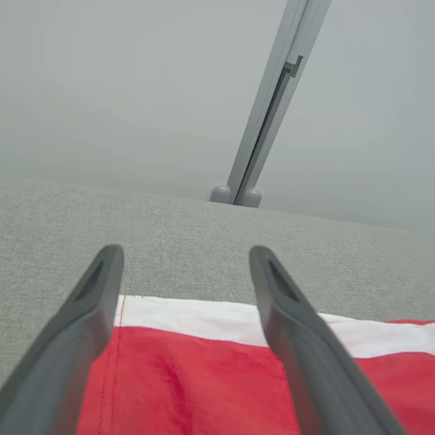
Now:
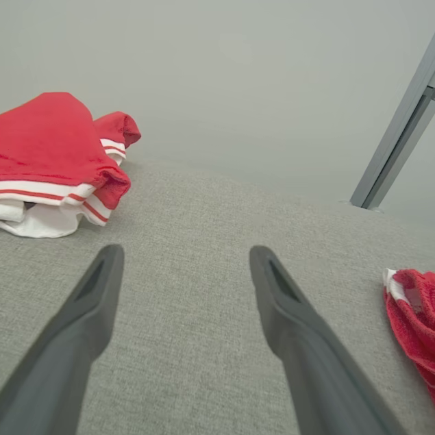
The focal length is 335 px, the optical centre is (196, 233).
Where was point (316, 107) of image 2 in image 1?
[176, 89]
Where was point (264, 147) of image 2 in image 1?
[128, 137]
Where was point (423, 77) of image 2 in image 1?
[280, 53]
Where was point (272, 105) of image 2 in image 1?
[128, 90]
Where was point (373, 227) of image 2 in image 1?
[233, 234]
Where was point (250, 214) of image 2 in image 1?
[80, 247]
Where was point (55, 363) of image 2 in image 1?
on the gripper
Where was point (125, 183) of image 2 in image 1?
out of view
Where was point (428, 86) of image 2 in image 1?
[286, 62]
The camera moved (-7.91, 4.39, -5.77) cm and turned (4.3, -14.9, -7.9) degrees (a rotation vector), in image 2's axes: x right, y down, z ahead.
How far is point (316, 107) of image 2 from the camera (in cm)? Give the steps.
Same point in image 1: (176, 89)
Lens distortion: small
Corrected for the turn = (176, 89) rotated by (-4.3, 14.9, 7.9) degrees = (282, 119)
Shift in x = 282 - 316 = -34 px
Pixels from centre = 282 - 196 = 86 px
Depth = (focal length * move right - pixels from centre * move ahead) / shift = (335 * (-7.91) - 86 * (-5.77)) / (-34) = (-2649.85 - (-496.22)) / (-34) = -2153.63 / (-34) = 63.3 cm
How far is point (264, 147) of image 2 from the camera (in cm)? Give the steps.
Same point in image 1: (128, 137)
Lens distortion: small
Corrected for the turn = (128, 137) rotated by (-4.3, 14.9, 7.9) degrees = (228, 163)
Shift in x = 228 - 264 = -36 px
Pixels from centre = 228 - 196 = 32 px
Depth = (focal length * move right - pixels from centre * move ahead) / shift = (335 * (-7.91) - 32 * (-5.77)) / (-36) = (-2649.85 - (-184.64)) / (-36) = -2465.21 / (-36) = 68.5 cm
